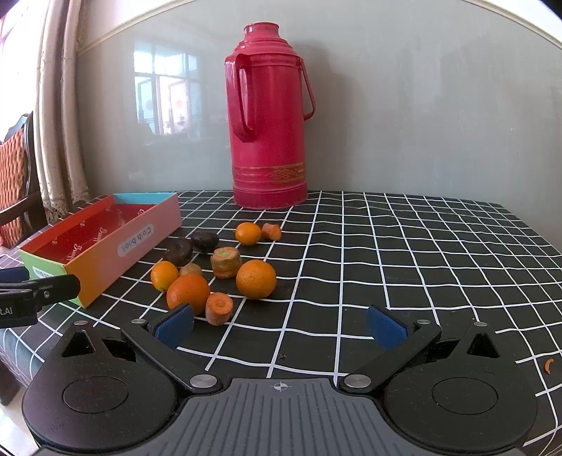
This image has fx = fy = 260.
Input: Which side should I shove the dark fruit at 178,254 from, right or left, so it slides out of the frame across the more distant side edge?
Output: left
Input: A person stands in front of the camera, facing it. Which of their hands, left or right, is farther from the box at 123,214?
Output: left
